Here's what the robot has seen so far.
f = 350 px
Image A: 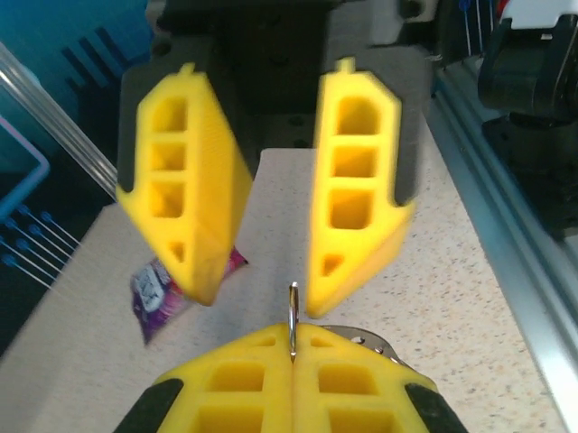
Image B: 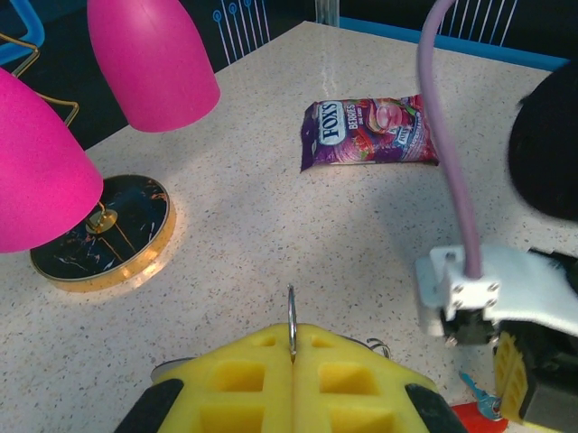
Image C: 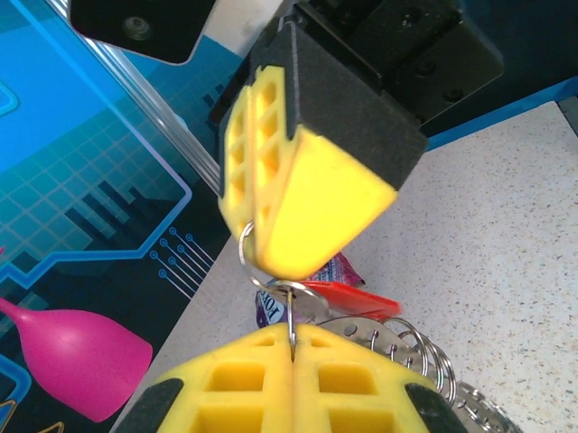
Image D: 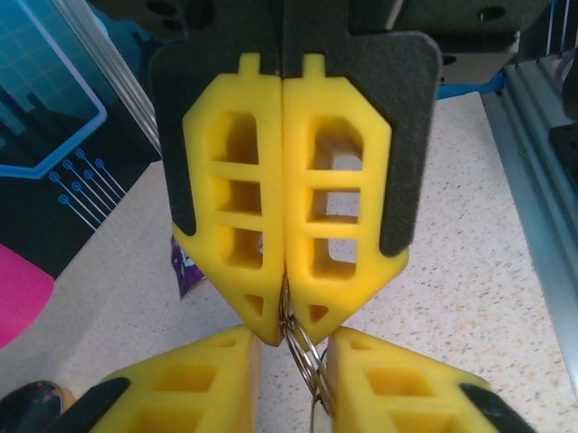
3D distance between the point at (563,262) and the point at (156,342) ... 43.4 cm
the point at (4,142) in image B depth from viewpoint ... 17.6 cm
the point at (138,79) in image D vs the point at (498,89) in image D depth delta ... 20.7 cm
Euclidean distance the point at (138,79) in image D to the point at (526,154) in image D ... 74.5 cm
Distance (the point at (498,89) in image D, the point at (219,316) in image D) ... 54.8 cm
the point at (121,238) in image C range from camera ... 68.2 cm
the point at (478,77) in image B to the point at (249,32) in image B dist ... 40.9 cm
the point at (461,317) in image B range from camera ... 16.6 cm
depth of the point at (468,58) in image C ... 11.0 cm
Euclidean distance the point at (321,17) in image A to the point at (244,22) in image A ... 2.3 cm
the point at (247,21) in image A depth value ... 10.5 cm
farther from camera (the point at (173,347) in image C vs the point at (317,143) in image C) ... the point at (173,347) in image C
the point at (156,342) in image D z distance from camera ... 42.0 cm
